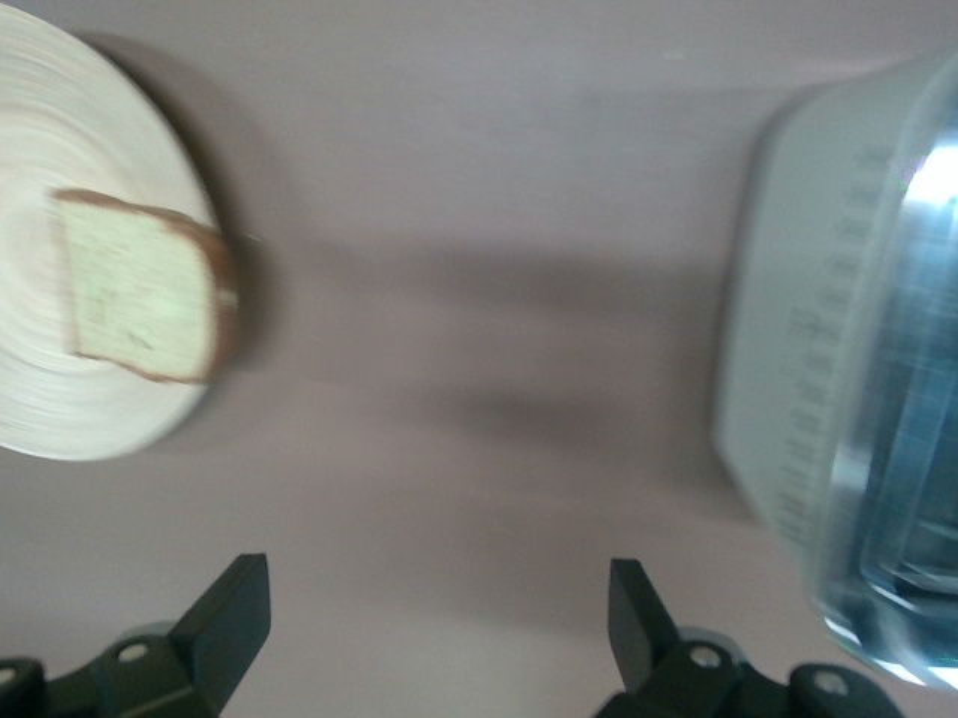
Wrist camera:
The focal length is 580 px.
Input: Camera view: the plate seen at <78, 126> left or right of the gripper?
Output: Left for the plate seen at <78, 126>.
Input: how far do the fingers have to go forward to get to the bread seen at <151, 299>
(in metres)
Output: 0.230 metres or so.
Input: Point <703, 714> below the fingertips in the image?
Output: Yes.
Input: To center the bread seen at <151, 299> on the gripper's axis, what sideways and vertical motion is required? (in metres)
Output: Move the gripper 0.207 metres to the left and 0.075 metres up.
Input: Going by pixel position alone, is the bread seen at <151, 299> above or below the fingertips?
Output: In the image, the bread seen at <151, 299> is above the fingertips.
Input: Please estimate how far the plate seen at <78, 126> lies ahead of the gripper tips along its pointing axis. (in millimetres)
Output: Approx. 239 millimetres.
